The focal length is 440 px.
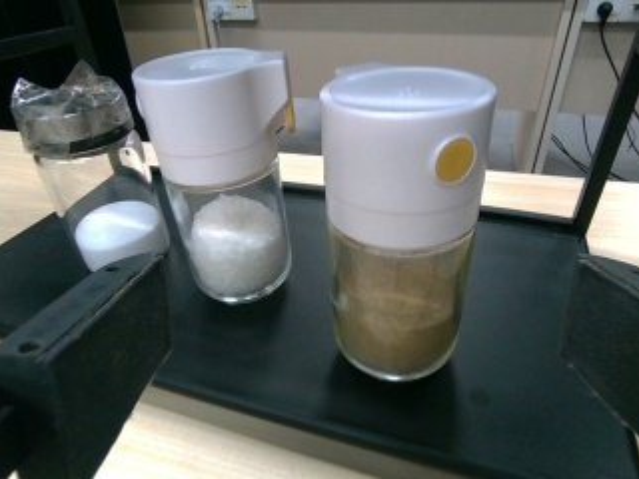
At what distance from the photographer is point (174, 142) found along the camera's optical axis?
19.2cm

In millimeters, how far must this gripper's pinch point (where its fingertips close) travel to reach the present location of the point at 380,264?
49

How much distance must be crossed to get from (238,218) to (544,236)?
208 millimetres

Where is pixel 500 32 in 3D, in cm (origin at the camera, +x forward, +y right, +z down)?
(133.1, 56.0, -64.1)

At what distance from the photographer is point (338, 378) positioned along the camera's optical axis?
0.210 meters

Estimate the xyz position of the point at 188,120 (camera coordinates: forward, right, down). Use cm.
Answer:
(18.4, -5.5, -5.0)

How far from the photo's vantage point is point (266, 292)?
0.250m

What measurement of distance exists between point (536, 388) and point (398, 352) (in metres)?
0.071

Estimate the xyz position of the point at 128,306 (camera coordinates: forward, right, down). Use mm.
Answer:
(78, -34, 12)

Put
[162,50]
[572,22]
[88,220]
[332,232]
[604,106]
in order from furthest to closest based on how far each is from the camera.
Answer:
[162,50] → [604,106] → [572,22] → [88,220] → [332,232]

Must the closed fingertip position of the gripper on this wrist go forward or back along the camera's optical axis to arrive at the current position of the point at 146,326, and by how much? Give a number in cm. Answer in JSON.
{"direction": "back", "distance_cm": 2.7}

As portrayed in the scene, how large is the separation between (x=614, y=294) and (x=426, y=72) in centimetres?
11.3

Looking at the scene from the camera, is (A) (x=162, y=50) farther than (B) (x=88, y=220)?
Yes

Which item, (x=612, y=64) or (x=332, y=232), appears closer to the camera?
(x=332, y=232)

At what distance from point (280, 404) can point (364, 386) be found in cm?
4.0

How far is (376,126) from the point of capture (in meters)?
0.131

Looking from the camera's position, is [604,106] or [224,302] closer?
[224,302]

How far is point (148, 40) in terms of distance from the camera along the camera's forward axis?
5.405ft

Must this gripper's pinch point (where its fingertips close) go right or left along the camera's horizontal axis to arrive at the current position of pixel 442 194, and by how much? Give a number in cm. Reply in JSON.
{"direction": "right", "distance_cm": 3.0}

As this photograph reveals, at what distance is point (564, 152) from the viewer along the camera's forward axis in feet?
5.874

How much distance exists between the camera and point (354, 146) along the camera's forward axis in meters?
0.139

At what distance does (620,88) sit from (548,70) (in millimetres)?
1313

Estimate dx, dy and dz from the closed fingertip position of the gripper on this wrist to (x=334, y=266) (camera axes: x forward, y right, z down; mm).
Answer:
(69, -4, 5)

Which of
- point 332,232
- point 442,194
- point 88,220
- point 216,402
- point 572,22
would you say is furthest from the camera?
point 572,22

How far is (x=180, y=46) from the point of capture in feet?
5.325

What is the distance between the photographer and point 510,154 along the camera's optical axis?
1.885 meters

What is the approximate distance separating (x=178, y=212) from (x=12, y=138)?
0.457 m
